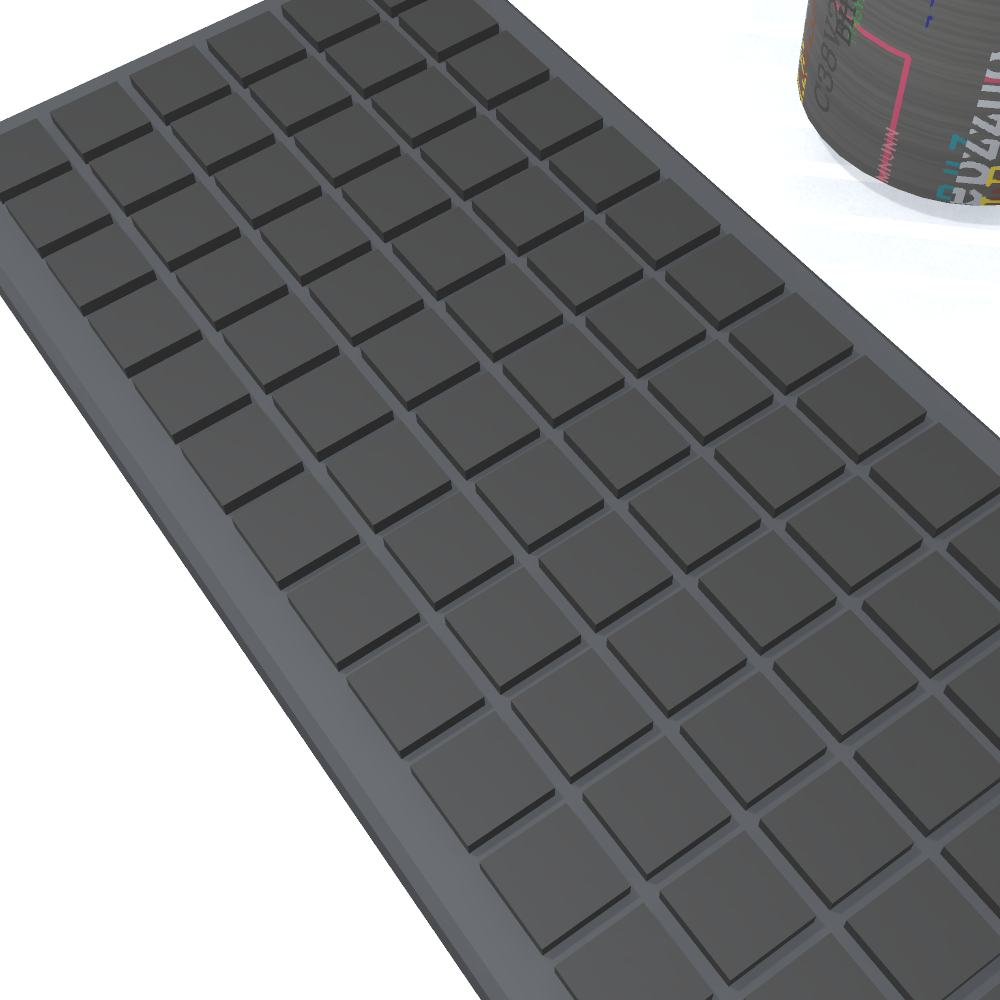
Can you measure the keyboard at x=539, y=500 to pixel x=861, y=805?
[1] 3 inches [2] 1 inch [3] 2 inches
[1]
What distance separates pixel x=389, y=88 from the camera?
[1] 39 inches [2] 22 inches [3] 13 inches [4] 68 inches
[3]
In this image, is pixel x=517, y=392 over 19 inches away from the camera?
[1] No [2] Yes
[1]
